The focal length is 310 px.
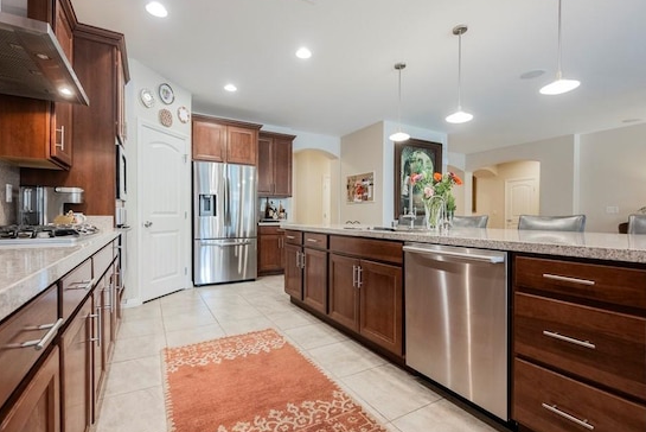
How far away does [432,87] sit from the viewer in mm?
4072

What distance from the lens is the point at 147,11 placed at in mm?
2484

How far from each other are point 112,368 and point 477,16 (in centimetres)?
385

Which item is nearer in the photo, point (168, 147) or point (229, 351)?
point (229, 351)

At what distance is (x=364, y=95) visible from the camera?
434 cm

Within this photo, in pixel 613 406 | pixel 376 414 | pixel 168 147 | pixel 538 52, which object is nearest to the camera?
pixel 613 406

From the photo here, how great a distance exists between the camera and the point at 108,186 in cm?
250

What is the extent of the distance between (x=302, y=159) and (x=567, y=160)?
569 centimetres

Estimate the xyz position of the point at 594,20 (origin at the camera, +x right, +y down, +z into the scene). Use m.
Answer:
(2.30, -1.66, 2.68)

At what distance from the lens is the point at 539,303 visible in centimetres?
132

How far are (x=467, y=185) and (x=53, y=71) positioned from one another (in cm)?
854

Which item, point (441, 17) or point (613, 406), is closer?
point (613, 406)

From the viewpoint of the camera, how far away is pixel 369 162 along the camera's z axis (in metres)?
5.73

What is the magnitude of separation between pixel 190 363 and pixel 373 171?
14.3 feet

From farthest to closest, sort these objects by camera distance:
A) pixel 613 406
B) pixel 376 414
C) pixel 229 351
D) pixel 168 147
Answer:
pixel 168 147 > pixel 229 351 > pixel 376 414 > pixel 613 406

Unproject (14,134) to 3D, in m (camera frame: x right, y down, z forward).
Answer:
(-1.84, -0.48, 1.78)

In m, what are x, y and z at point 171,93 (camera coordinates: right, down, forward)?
(-1.90, -1.53, 3.78)

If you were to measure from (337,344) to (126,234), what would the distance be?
7.59 feet

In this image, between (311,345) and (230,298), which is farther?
(230,298)

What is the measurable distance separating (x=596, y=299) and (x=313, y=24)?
108 inches

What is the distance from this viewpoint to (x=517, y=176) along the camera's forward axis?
27.9ft

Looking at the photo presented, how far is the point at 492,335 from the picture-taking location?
148 centimetres

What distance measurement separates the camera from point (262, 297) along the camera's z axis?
381 cm
